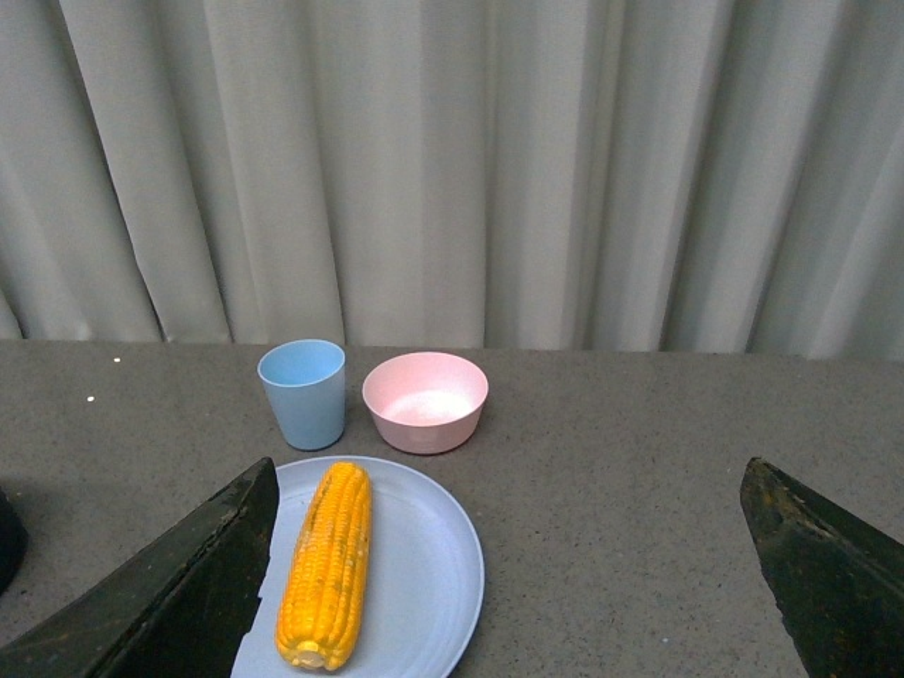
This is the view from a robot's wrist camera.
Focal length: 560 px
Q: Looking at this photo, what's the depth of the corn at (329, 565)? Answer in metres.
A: about 0.354 m
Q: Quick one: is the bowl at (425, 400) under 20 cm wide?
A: yes
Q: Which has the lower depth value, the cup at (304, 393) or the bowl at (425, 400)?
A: the cup
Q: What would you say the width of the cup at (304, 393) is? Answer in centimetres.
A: about 6.8 cm
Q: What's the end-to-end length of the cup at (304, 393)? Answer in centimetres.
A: about 10.3 cm
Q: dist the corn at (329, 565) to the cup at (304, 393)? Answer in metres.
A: about 0.169 m
